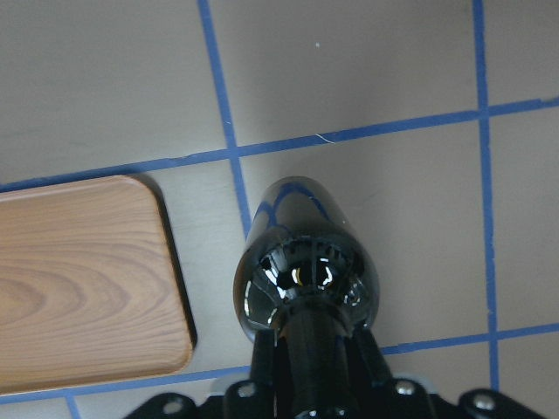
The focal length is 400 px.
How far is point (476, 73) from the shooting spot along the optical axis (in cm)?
37.4

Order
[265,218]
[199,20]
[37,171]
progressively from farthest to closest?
[37,171] → [199,20] → [265,218]

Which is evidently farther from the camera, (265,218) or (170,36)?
(170,36)

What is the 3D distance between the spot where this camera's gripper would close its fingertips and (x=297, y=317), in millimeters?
16

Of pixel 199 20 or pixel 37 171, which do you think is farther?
pixel 37 171

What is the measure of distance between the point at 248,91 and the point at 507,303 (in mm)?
347

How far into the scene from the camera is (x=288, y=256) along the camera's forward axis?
0.611ft

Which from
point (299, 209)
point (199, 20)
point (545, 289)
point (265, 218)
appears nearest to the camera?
point (299, 209)

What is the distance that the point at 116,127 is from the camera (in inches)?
15.28

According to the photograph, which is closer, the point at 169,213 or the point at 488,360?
the point at 169,213

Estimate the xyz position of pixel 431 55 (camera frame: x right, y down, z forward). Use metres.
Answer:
(0.136, -0.143, 0.370)

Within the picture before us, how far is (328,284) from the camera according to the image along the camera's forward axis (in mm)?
180

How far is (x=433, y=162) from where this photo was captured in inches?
15.52

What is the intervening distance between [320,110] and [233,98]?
83 mm

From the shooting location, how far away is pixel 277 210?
10.41 inches

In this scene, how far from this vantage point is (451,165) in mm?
395

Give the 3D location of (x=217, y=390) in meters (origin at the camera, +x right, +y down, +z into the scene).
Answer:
(-0.073, 0.203, 0.458)

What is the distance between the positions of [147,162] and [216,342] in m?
0.206

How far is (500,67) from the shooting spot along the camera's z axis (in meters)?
0.372

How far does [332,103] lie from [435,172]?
12.2 cm

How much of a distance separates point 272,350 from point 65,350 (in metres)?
0.398

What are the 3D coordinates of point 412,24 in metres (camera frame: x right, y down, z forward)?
(0.118, -0.168, 0.364)

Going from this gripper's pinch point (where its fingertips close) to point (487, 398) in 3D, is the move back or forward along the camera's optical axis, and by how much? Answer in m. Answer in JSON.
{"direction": "back", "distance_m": 0.056}

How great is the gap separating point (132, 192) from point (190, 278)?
0.348 feet

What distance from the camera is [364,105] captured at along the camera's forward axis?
0.382 meters

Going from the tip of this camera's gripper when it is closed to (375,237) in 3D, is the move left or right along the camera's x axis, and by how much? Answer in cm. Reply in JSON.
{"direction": "right", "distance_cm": 8.3}

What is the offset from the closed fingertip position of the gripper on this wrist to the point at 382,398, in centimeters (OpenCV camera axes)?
(1.5, -0.5, -4.7)
